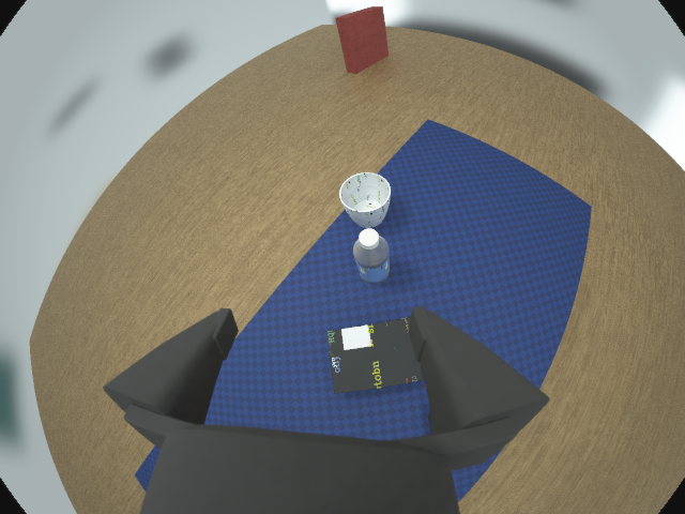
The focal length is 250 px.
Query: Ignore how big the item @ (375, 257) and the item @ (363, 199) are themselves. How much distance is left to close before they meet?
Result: 5.6 centimetres.
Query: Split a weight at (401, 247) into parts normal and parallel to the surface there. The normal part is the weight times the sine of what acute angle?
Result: 90°.
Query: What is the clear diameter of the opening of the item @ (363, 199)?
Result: 9.7 centimetres.
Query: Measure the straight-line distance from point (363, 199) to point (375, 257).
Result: 21.8 centimetres.
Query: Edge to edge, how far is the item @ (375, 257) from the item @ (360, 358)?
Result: 8.2 centimetres.
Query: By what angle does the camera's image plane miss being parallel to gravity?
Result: 63°.
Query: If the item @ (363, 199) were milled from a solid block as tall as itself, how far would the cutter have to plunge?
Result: 7.6 centimetres.
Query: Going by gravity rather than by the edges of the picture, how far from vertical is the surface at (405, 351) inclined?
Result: 90°.
